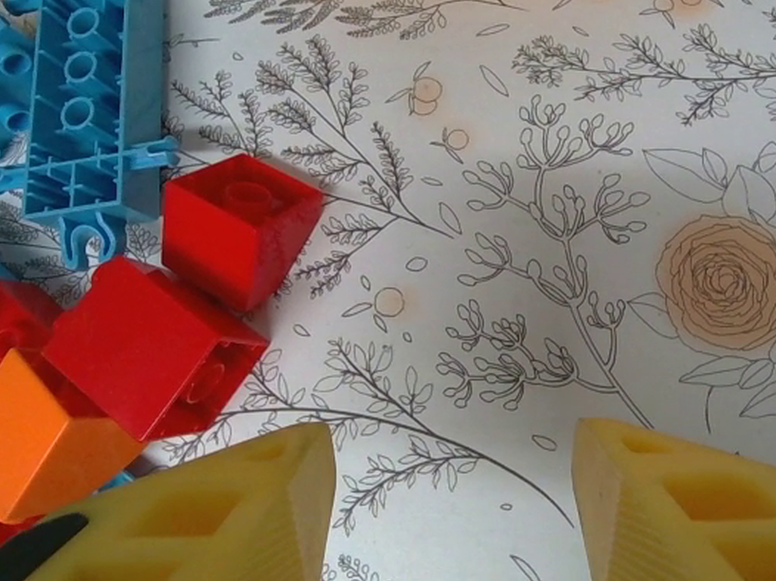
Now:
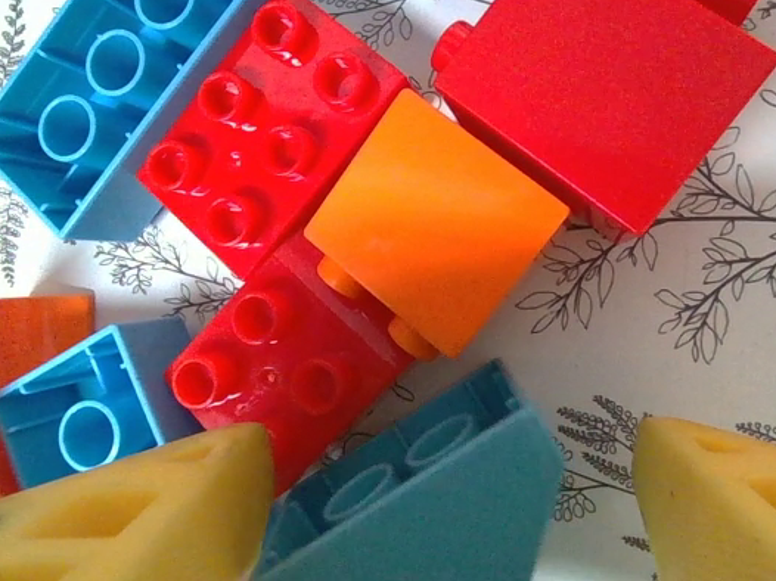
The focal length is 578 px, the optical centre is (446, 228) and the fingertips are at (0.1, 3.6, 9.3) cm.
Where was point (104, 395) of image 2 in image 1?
out of view
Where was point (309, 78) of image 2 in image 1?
out of view
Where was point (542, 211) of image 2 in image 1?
[80, 438]
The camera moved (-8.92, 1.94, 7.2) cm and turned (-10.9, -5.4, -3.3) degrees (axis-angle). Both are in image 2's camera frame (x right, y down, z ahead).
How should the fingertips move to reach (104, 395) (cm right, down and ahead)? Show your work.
Same point in image 1: out of view, so can't triangulate
Estimated depth ≈ 10.9 cm
Right of the camera ≈ -6.6 cm
Down from the camera ≈ 3.2 cm
From the fingertips = (right, down, depth) − fingertips = (-6.6, 3.2, 10.9) − (0.1, 3.6, 9.3) = (-6.7, -0.4, 1.6) cm
Would closing now pinch that exact spot? no
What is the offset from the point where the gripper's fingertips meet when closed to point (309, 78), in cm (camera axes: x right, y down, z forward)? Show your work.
Same point in image 1: out of view, so can't triangulate
Estimated depth ≈ 10.4 cm
Right of the camera = (x − centre x) × depth / focal length = (309 − 446) × 10.4 / 578 = -2.5 cm
Down from the camera = (y − centre y) × depth / focal length = (78 − 228) × 10.4 / 578 = -2.7 cm
From the fingertips = (right, down, depth) − fingertips = (-2.5, -2.7, 10.4) − (0.1, 3.6, 9.3) = (-2.6, -6.3, 1.1) cm
Would closing now pinch that exact spot? no
